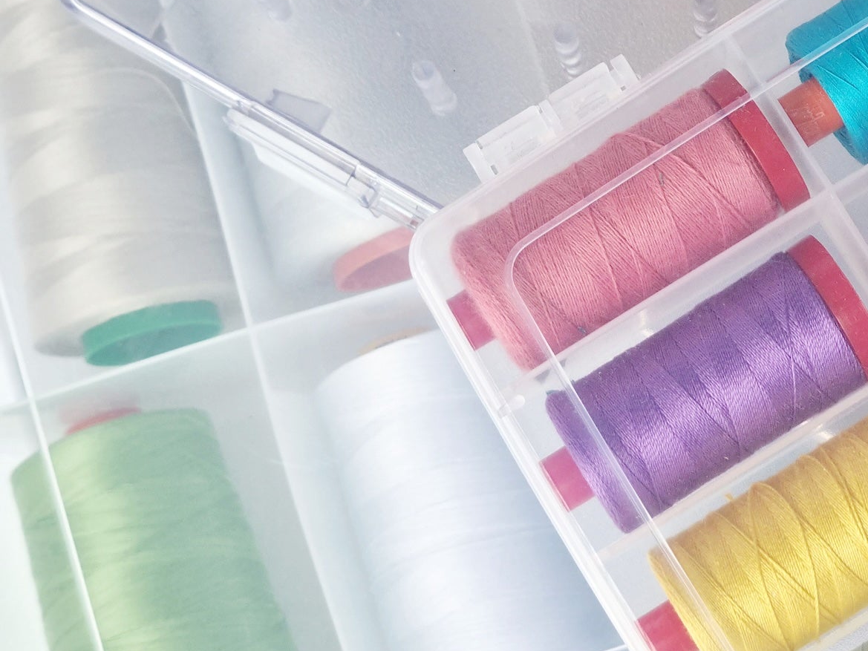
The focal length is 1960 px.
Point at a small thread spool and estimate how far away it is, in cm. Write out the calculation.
Pixel: (622, 222)
Opposite edges: (459, 321), (773, 128)
Size in the image = √((773 - 459)² + (321 - 128)²) = 369 px
Actual size ≈ 7.8 cm
Distance from the camera = focal length · actual size / size in the image = 1960 · 7.8 / 369 = 41.4 cm
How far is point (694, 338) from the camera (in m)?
0.418
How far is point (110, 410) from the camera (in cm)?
48.1
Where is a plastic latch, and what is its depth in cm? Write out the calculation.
Pixel: (549, 118)
Opposite edges: (471, 166), (631, 67)
Size in the image = √((631 - 471)² + (166 - 67)²) = 188 px
Actual size ≈ 4.3 cm
Distance from the camera = focal length · actual size / size in the image = 1960 · 4.3 / 188 = 44.8 cm
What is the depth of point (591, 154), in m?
0.427
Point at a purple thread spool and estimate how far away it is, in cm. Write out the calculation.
Pixel: (716, 385)
Opposite edges: (555, 485), (857, 298)
Size in the image = √((857 - 555)² + (485 - 298)²) = 355 px
Actual size ≈ 7.5 cm
Distance from the camera = focal length · actual size / size in the image = 1960 · 7.5 / 355 = 41.4 cm
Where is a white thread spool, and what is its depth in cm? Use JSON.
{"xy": [465, 565], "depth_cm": 45.8}
